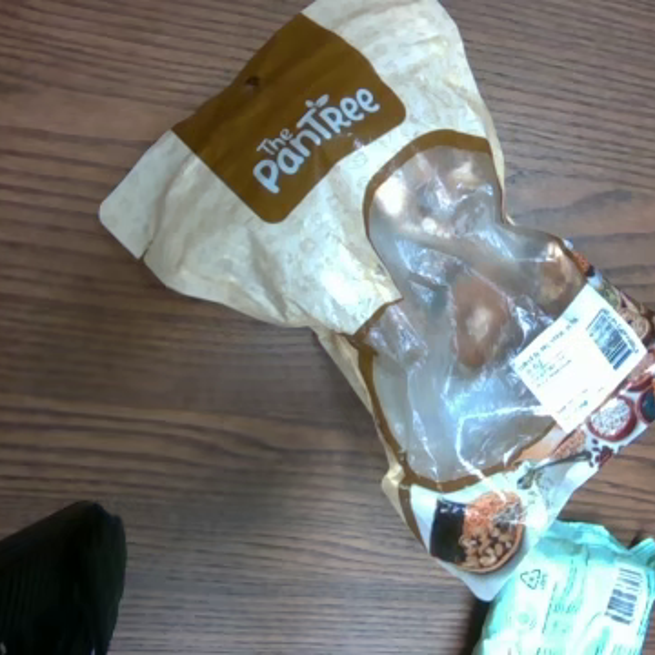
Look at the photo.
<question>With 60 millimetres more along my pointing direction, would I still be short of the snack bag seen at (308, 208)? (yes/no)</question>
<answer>yes</answer>
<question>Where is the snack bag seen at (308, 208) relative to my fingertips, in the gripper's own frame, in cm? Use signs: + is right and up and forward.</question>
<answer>[-3.1, 2.0, 12.8]</answer>
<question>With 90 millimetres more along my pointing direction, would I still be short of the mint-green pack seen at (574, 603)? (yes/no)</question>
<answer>yes</answer>
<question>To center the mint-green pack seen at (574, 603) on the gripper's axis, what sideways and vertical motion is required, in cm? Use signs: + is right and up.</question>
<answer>[7.7, -15.1]</answer>
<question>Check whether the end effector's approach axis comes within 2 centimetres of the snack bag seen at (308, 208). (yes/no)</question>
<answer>no</answer>
